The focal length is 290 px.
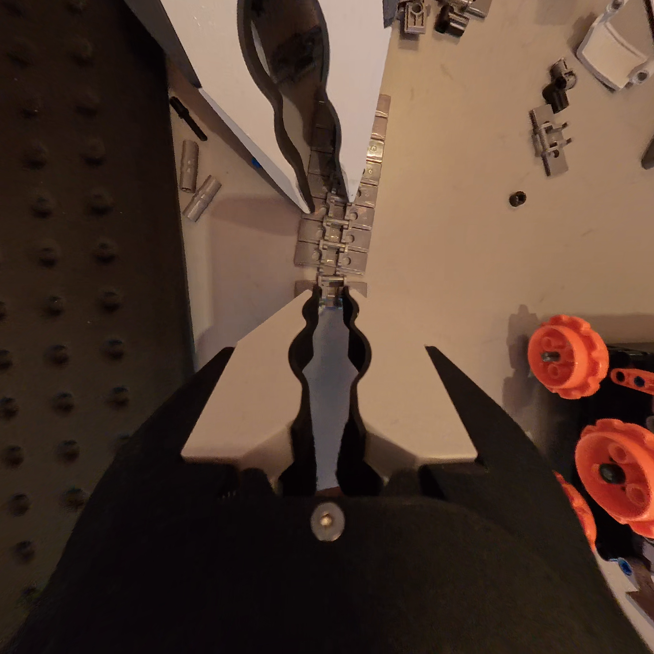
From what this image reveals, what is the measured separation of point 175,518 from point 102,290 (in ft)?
0.396

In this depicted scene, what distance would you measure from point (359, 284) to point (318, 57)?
0.394 ft

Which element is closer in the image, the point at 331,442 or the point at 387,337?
the point at 387,337

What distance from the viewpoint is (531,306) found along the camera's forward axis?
16.7 centimetres

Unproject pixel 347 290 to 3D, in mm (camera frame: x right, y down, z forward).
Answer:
(9, -16, 128)

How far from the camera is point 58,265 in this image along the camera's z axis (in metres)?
0.131

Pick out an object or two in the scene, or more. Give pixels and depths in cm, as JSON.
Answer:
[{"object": "loose end link", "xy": [331, 287], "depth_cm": 15.8}]

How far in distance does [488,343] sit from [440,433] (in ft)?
0.389

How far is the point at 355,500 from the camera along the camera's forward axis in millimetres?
53

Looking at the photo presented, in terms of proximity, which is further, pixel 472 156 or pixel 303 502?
pixel 472 156

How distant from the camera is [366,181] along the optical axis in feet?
0.505

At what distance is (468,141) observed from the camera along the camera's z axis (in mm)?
159

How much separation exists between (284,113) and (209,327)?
12.0cm

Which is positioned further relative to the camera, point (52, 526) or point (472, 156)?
point (472, 156)

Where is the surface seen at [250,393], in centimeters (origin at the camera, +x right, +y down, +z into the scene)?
(-2.0, 1.7, 7.9)

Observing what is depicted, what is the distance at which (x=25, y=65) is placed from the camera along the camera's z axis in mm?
125

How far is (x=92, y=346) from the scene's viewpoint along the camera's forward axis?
0.133 m

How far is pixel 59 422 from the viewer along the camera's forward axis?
0.439 feet
